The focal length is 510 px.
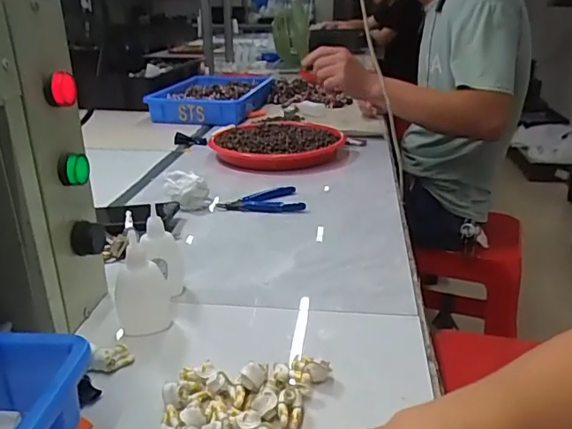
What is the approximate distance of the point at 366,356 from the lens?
0.42 meters

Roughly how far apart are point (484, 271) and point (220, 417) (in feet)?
3.59

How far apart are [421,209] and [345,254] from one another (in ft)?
2.27

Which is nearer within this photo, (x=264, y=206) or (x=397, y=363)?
(x=397, y=363)

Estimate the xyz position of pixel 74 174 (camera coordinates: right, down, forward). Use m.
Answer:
(-0.180, -0.034, 0.434)

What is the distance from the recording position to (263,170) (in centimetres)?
90.9

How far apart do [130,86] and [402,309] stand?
1199 millimetres

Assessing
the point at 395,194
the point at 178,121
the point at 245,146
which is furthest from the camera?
the point at 178,121

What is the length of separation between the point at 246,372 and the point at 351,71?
2.432 ft

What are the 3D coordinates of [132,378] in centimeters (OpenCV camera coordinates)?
(-12.2, 13.0, 40.6)

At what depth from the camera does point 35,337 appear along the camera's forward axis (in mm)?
335

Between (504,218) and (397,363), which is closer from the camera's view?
(397,363)

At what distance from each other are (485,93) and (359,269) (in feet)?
1.95

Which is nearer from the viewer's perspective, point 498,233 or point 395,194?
point 395,194

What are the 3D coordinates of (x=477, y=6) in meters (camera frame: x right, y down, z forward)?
(0.374, -0.405, 0.994)

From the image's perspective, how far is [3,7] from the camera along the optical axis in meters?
0.35

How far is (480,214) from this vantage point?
1.25 meters

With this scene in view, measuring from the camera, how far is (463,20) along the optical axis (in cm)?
99.4

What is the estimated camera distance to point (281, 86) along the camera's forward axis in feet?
5.19

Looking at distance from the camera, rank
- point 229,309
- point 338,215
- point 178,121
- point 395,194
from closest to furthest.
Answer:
1. point 229,309
2. point 338,215
3. point 395,194
4. point 178,121

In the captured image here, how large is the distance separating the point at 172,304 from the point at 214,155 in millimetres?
497

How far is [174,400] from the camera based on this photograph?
366 millimetres

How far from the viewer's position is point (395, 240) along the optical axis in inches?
25.47
